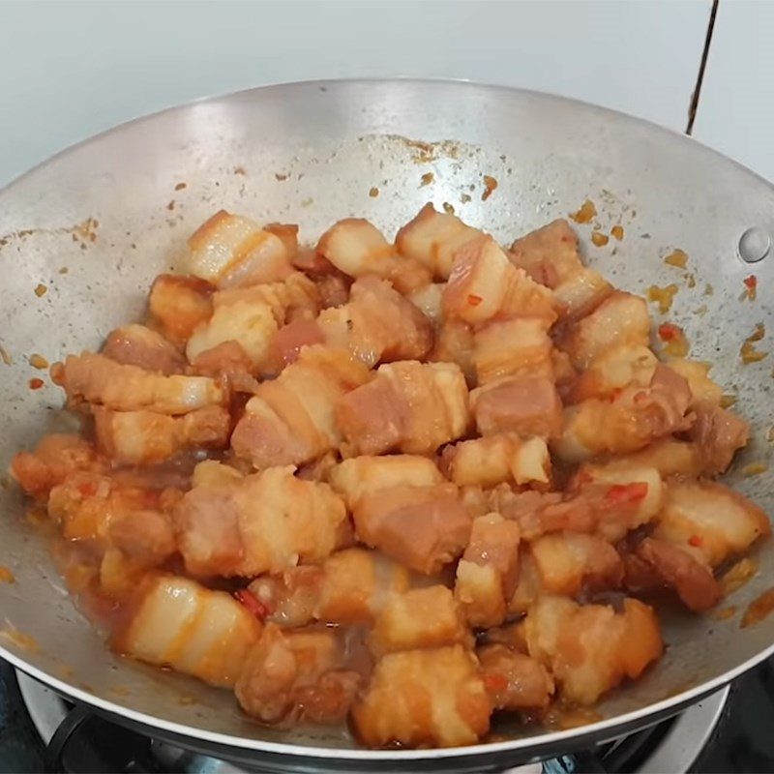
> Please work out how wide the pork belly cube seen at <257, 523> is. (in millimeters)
approx. 28 mm
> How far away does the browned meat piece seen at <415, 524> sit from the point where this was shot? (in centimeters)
approx. 45.8 cm
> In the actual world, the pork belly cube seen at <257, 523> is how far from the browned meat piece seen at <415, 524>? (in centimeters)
approx. 4.5 cm
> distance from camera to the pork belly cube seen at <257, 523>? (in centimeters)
approx. 46.0 cm
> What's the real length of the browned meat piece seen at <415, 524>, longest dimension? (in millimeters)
approx. 34 mm
